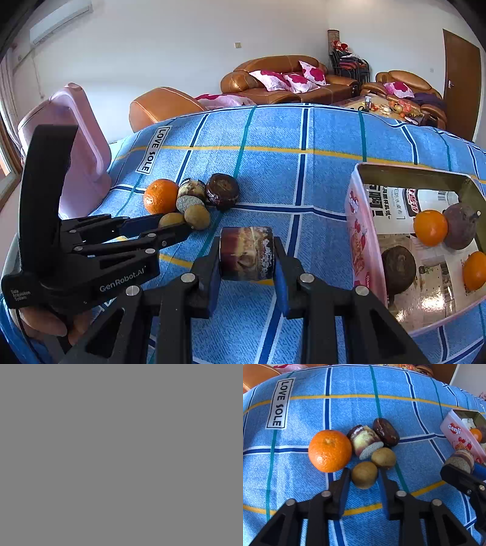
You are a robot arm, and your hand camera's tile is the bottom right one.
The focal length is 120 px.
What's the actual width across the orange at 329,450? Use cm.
4.4cm
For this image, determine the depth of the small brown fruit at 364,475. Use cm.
10.6cm
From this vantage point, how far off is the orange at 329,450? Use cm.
10.6cm
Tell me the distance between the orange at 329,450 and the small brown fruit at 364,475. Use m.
0.039m
